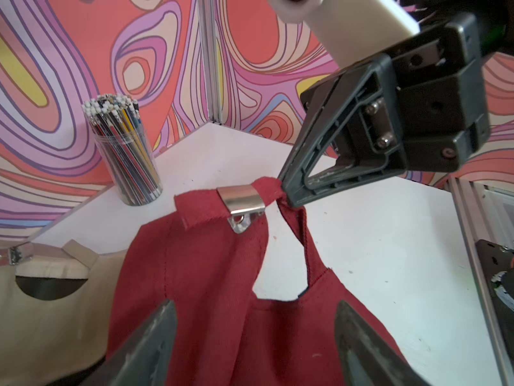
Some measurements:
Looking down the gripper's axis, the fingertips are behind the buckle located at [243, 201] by 24 millimetres.
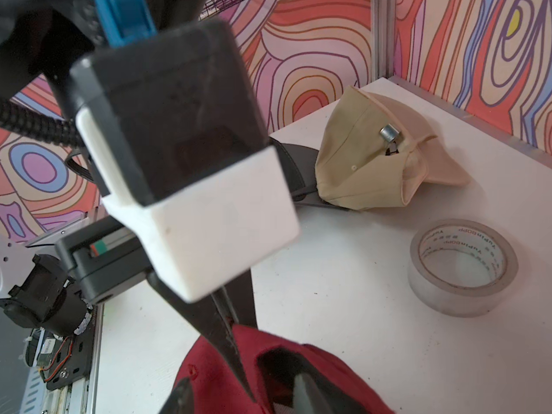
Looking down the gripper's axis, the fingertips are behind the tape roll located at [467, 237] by 254 millimetres.
